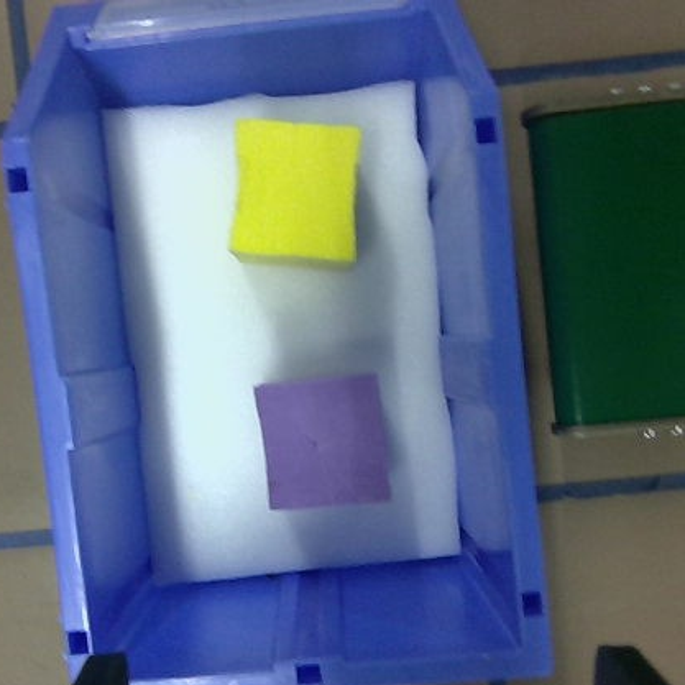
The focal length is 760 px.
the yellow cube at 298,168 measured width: 2.1 in
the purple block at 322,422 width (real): 2.2 in
